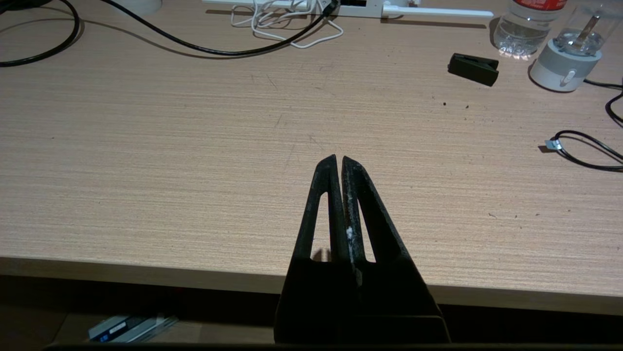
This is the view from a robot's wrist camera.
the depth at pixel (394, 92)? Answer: 40.7 centimeters.
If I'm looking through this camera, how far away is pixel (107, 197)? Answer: About 29.7 centimeters from the camera.
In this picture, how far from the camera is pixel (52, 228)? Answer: About 27.6 centimeters from the camera.
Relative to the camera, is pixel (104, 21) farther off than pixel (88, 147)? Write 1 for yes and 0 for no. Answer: 1
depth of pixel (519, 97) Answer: Somewhere near 40.3 centimeters.
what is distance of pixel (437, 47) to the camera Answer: Depth: 48.3 centimeters.
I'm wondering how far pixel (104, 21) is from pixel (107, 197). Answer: Approximately 39.1 centimeters.
